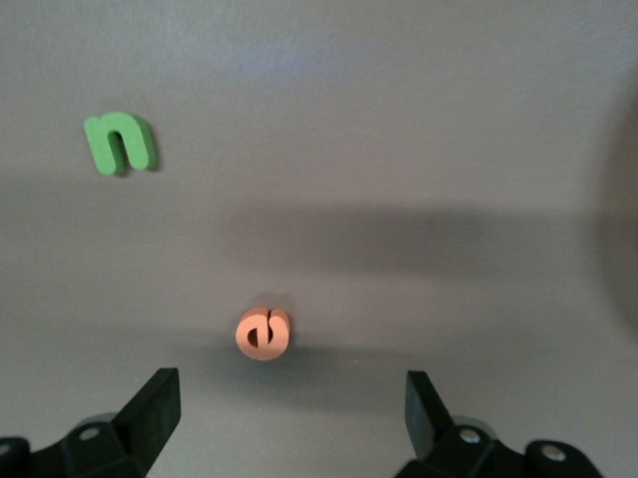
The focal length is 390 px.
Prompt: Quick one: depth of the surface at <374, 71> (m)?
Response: Approximately 0.159 meters.

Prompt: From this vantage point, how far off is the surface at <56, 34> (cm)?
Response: Approximately 15.7 centimeters.

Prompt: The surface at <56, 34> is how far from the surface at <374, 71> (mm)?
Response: Approximately 131 millimeters.

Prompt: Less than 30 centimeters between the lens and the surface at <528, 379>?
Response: Yes.

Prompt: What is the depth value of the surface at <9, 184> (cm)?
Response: Approximately 17.4 centimeters.

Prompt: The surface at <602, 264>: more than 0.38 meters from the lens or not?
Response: No.

